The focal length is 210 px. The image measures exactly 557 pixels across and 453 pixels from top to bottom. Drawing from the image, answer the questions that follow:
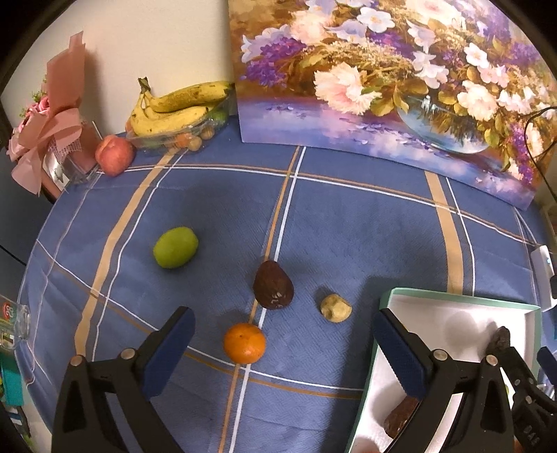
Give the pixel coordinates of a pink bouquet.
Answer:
(51, 115)

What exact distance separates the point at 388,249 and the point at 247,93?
27.3 cm

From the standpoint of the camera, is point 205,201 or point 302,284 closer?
point 302,284

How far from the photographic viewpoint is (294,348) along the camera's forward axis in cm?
17.2

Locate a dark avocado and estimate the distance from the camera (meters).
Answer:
(273, 290), 0.173 meters

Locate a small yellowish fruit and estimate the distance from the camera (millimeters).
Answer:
(334, 308), 167 millimeters

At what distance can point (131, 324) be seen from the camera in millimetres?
185

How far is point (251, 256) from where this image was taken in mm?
214

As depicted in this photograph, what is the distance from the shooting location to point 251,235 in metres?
0.225

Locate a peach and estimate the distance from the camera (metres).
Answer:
[115,155], 0.281 metres

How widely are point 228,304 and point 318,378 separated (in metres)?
0.108

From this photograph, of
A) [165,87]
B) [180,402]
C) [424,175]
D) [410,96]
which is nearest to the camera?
[180,402]

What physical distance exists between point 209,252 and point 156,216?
0.105 m

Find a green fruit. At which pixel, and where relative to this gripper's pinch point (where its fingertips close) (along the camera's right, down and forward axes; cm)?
[174, 248], offset (-10.7, -3.1, 6.4)

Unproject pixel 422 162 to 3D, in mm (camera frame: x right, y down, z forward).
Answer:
(212, -124, 255)

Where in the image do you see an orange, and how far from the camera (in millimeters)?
(243, 343), 154 millimeters

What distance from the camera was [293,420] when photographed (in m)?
0.140

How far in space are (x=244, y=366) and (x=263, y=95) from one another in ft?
1.062

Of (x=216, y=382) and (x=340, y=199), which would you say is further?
(x=340, y=199)

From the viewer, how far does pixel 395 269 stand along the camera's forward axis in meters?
0.193

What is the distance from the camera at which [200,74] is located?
0.906 feet

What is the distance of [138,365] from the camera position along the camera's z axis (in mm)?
55

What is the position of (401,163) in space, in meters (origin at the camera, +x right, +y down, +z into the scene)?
(0.179, -0.123, 0.268)
